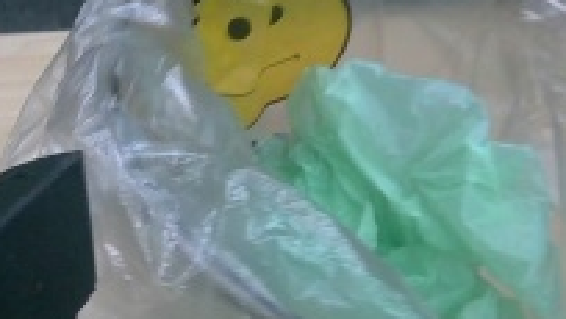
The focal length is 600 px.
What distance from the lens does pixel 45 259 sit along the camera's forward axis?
7.9cm

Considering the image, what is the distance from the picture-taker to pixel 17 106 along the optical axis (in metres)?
0.339

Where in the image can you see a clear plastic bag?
(131, 123)

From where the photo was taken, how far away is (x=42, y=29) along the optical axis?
1369 millimetres

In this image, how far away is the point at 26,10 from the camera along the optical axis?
1401mm

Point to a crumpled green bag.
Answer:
(409, 193)
